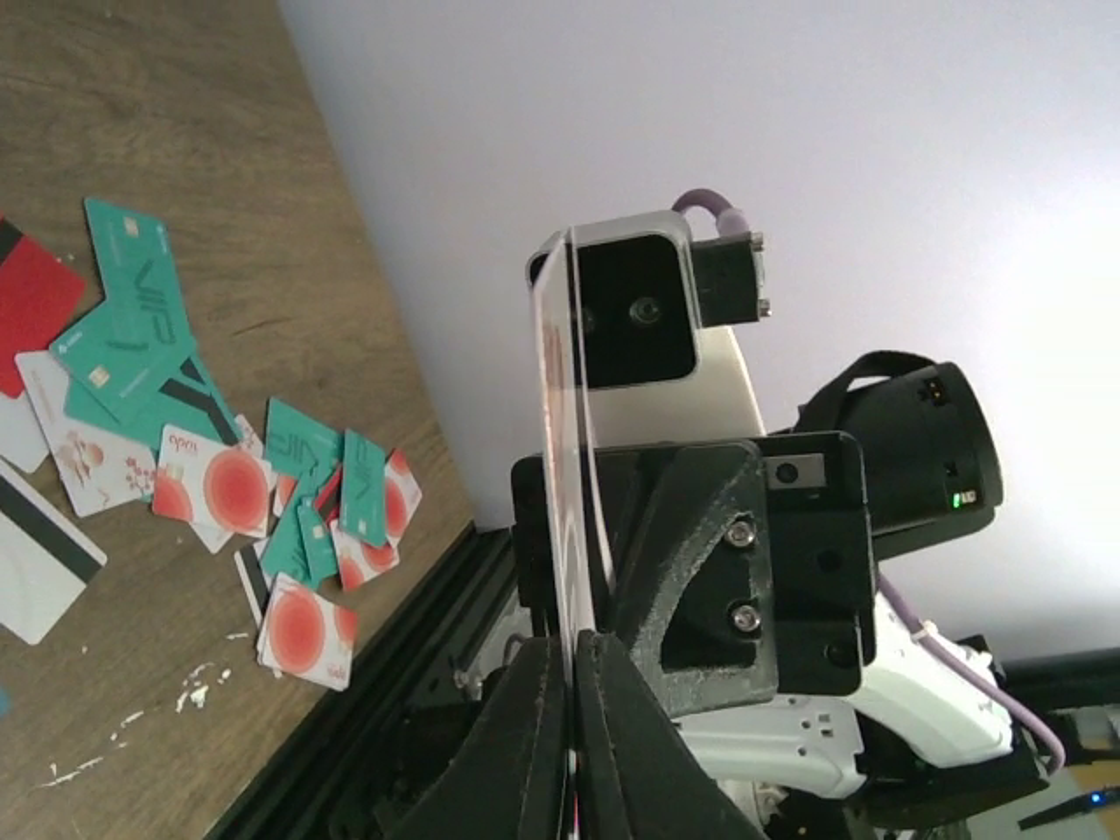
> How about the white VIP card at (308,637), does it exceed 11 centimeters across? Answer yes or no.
no
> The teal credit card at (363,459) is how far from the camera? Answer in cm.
Maybe 57.2 centimeters.
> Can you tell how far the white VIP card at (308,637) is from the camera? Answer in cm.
The depth is 46.7 centimeters.
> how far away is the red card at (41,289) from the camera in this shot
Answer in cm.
Close to 35.3 centimeters.
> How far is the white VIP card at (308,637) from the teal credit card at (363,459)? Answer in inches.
Somewhere around 6.2 inches.
